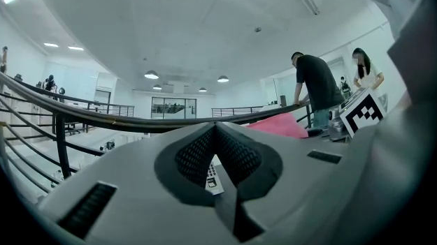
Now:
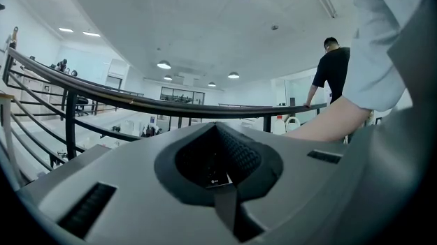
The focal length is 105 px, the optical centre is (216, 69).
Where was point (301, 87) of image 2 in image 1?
[289, 84]
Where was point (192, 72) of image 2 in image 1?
[181, 79]
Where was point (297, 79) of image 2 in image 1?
[285, 76]
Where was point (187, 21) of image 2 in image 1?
[171, 29]
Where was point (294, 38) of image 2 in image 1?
[278, 37]
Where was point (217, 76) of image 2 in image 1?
[207, 81]
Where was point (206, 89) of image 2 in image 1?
[197, 95]
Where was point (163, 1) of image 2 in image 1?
[146, 11]
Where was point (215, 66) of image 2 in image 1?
[203, 72]
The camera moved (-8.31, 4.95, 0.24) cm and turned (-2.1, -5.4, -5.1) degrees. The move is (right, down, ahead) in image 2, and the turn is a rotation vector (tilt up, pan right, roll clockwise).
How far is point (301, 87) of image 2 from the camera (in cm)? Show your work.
Same point in image 1: (289, 84)
Lens distortion: too large to triangulate
Depth by eye ≈ 429.5 cm
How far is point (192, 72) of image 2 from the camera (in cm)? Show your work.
Same point in image 1: (181, 79)
Lens distortion: small
Without the rotation = (181, 79) rotated by (2.1, 5.4, 5.1) degrees = (191, 72)
Disparity in x = 191 − 192 = -1 px, too small to triangulate
Depth by eye ≈ 703.1 cm
